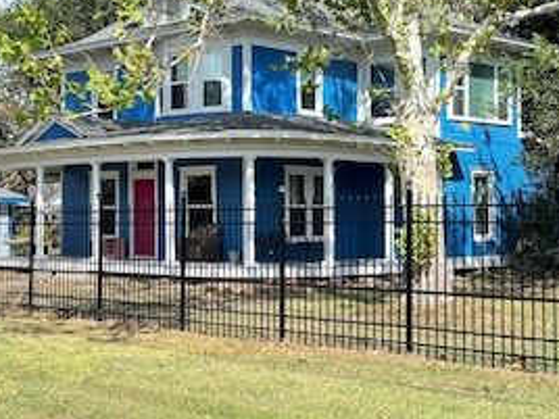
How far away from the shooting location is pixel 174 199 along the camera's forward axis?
75.7 ft

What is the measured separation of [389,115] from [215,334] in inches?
567

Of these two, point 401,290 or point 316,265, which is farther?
point 316,265

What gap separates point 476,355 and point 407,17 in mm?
6601

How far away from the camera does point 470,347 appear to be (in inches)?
472

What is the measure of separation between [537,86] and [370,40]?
14.1ft

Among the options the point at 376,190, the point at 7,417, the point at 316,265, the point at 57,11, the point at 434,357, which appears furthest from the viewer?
the point at 57,11

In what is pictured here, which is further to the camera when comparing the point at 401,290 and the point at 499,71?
the point at 499,71

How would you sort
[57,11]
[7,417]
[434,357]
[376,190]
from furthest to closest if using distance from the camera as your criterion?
[57,11] > [376,190] > [434,357] > [7,417]

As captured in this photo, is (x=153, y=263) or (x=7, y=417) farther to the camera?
(x=153, y=263)

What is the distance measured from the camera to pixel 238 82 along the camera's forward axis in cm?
2396

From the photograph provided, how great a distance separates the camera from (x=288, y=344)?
488 inches

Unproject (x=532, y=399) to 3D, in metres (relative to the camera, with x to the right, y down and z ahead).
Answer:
(2.24, 1.68, 9.17)

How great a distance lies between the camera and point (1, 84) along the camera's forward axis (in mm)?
40873

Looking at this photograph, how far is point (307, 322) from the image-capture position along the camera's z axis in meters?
13.9

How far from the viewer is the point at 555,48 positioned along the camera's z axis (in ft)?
80.6

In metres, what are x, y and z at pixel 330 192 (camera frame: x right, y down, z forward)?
(1.14, -0.39, 22.92)

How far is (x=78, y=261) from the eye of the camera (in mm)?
23476

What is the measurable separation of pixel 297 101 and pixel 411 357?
1426 cm

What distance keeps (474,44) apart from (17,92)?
2941 cm

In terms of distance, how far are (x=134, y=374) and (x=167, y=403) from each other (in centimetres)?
145

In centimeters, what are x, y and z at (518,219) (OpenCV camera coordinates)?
(294, 12, 1267)

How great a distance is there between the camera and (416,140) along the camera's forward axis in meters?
16.7
